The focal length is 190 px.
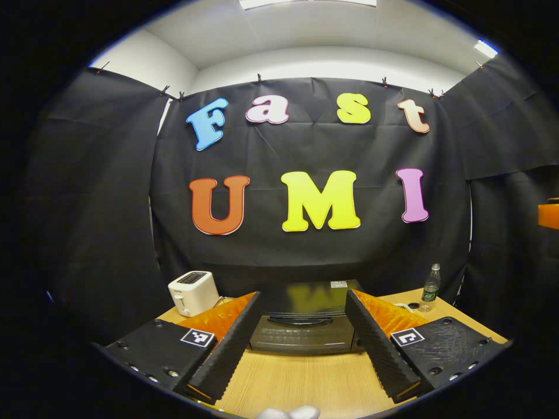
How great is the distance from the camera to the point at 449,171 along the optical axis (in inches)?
24.02

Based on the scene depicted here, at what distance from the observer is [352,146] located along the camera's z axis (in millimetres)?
743

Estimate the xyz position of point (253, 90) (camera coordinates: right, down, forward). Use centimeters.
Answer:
(-17.4, -73.8, 81.9)

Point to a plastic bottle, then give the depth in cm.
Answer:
(430, 288), 37.9 cm

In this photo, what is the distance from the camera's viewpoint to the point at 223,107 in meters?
0.83

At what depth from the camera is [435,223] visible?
0.63m

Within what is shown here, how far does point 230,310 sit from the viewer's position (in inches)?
4.34

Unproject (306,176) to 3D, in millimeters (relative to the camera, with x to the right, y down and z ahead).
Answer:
(109, -155, 751)

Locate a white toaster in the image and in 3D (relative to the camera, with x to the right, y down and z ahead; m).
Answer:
(193, 292), at (-0.291, 0.298, 0.504)

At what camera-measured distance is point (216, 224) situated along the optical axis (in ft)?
2.54

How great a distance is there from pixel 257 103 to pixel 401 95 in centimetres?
82.0

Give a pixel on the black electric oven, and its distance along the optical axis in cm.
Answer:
(303, 326), 29.6 cm

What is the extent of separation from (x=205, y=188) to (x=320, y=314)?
727 mm

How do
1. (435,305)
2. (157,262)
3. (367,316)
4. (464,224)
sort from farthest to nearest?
(157,262)
(464,224)
(435,305)
(367,316)

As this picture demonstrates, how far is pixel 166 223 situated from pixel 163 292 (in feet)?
1.37

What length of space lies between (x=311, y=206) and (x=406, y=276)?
58.2 cm

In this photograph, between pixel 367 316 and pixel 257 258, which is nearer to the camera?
pixel 367 316

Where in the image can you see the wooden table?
(309,384)

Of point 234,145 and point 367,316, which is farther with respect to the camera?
point 234,145

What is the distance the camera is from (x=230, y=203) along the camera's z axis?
77.5 centimetres

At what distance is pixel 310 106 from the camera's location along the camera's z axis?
2.539 feet
